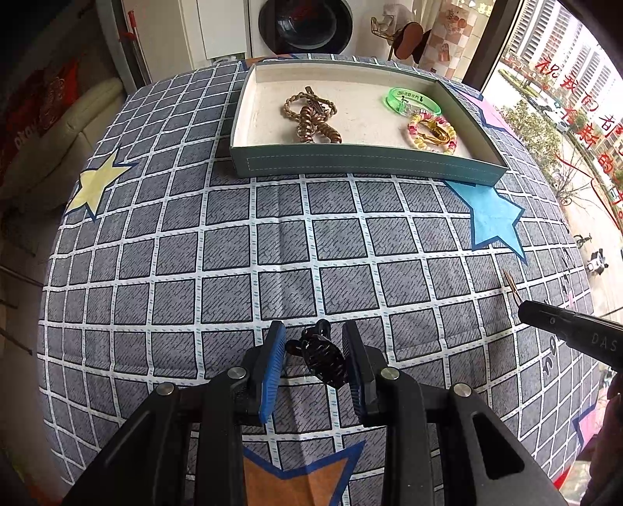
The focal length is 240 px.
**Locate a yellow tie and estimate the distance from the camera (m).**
I can't find the yellow tie in this picture.

**Give the pixel coordinates of the tray.**
(366, 164)

